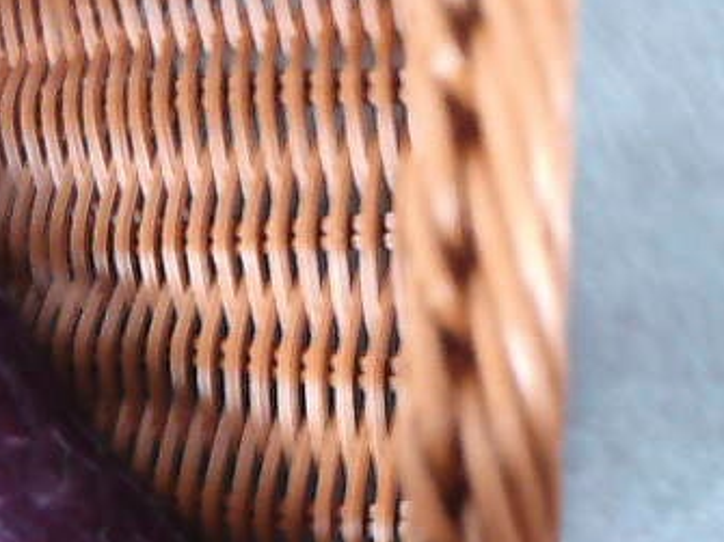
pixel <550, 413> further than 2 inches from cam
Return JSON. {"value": true}
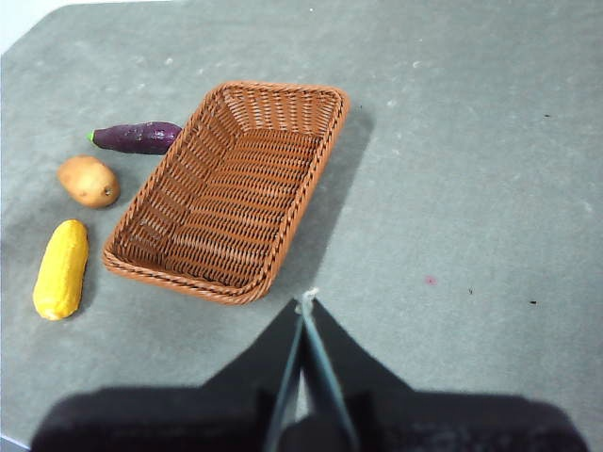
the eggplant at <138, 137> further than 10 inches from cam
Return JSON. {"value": true}
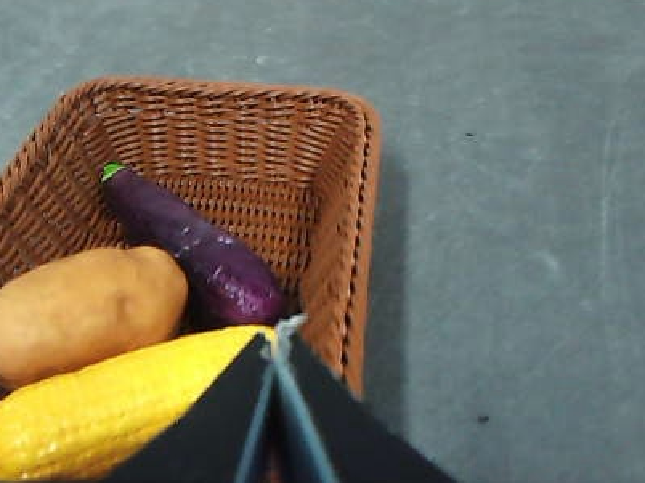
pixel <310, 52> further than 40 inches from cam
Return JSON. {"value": false}
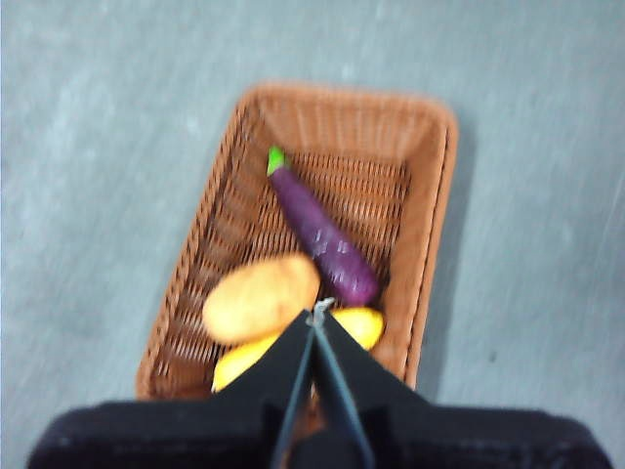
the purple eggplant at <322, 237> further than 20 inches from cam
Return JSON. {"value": false}
